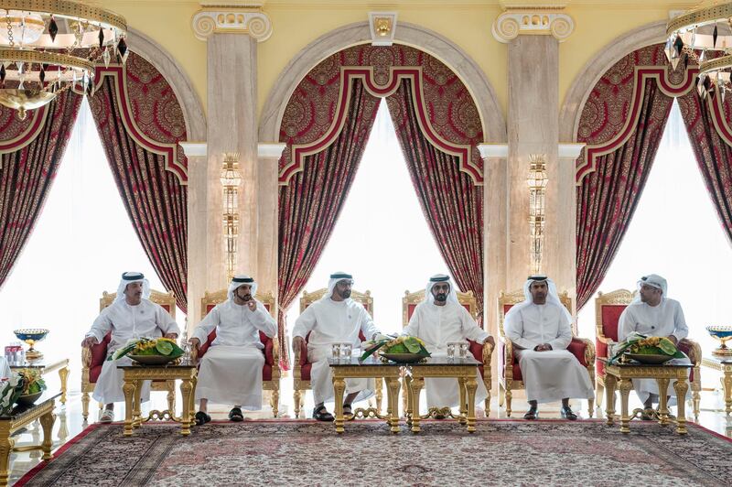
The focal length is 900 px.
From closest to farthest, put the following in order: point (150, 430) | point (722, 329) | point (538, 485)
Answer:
point (538, 485) → point (150, 430) → point (722, 329)

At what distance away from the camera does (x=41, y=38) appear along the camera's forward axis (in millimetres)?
6391

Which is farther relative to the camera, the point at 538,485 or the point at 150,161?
the point at 150,161

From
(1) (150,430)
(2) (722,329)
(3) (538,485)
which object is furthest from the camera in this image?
(2) (722,329)

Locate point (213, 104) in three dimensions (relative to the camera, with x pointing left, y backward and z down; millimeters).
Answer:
(1448, -8602, -1318)

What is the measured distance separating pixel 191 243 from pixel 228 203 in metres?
0.59

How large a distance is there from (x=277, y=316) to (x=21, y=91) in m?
3.99

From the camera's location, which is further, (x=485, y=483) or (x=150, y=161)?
(x=150, y=161)

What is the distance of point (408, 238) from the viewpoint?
371 inches

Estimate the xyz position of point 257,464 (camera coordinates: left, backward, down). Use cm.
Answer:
(69, -578, 141)

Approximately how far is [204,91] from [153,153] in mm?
910

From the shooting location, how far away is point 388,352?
21.9ft

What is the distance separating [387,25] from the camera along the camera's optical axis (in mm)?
8688

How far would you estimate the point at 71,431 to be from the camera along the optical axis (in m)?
7.04

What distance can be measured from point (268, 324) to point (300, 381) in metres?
0.58

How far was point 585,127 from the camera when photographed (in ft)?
30.3

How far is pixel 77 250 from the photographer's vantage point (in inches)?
365

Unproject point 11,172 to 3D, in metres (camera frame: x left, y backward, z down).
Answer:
(3.56, -9.09, -0.71)

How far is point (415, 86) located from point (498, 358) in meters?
2.86

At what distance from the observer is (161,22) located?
8.69 metres

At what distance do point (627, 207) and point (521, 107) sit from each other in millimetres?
1622

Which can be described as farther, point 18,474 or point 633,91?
point 633,91

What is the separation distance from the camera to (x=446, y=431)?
6.78 m
